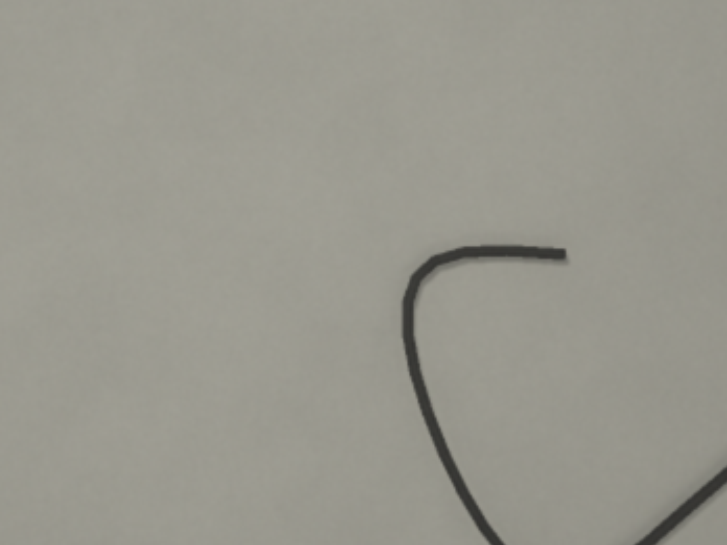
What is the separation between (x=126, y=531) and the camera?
0.397 metres

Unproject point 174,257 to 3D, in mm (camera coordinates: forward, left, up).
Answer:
(402, 73, 6)

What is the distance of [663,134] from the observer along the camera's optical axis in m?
0.416

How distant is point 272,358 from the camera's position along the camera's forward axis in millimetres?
403

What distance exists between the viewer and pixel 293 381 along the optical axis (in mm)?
403

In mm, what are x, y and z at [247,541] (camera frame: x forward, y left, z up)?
(400, 45, -103)

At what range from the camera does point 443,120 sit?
1.348 ft

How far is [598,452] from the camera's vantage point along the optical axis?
41.0 cm

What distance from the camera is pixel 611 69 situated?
0.416 meters

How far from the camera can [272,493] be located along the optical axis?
0.401 m

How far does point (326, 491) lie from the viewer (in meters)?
0.402

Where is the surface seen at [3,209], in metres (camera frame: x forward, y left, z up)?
(0.398, 0.140, 0.024)
